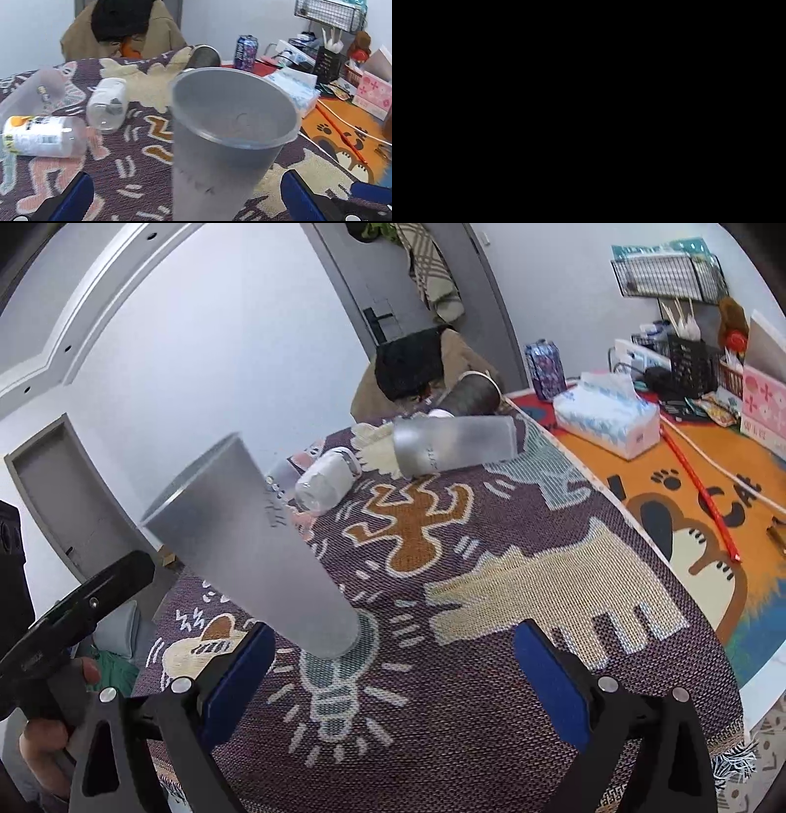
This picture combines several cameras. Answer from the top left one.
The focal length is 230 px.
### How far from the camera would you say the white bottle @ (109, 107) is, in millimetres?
361 mm

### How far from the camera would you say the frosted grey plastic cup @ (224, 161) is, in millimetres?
121 mm

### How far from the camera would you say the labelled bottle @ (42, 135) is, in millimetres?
283 mm

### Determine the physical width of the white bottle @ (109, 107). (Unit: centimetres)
6.7 cm

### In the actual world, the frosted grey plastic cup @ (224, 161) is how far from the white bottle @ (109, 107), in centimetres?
28.1 cm

